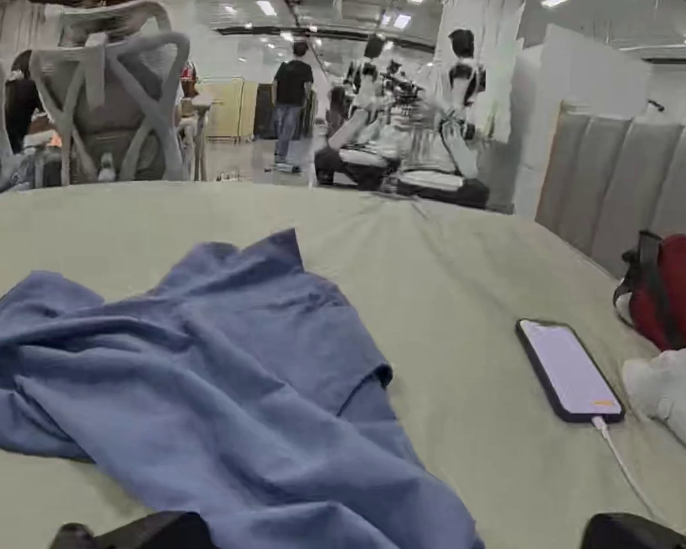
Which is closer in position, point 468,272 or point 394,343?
point 394,343

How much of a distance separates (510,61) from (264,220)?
11.283 feet

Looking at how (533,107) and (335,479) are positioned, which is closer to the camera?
(335,479)

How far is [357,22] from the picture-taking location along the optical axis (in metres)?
6.495

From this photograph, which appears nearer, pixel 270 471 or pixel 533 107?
pixel 270 471

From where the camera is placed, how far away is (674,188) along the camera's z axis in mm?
481

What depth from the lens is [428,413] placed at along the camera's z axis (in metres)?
0.270

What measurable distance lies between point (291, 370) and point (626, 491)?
10.94 inches

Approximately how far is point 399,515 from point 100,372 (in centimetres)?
22.6

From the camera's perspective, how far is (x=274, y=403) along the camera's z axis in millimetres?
235

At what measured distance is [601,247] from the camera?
0.690 m

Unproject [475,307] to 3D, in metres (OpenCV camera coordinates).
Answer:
(0.162, 0.038, 0.442)

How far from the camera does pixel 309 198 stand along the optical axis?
0.891 metres

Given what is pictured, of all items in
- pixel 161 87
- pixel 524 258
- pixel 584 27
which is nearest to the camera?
pixel 524 258

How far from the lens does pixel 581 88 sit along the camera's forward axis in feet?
7.655

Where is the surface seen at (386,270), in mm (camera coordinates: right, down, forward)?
(60, -6, 520)

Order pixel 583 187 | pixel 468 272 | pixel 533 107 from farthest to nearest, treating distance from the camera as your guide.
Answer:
pixel 533 107 → pixel 583 187 → pixel 468 272

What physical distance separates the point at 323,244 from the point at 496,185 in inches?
121.55

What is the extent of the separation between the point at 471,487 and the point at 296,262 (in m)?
0.346

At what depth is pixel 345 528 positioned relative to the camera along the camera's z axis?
0.449ft

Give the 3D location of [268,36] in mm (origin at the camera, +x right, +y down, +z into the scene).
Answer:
(-1594, -4738, 6576)

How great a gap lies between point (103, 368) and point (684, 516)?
446mm

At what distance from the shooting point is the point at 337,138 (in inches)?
142.71
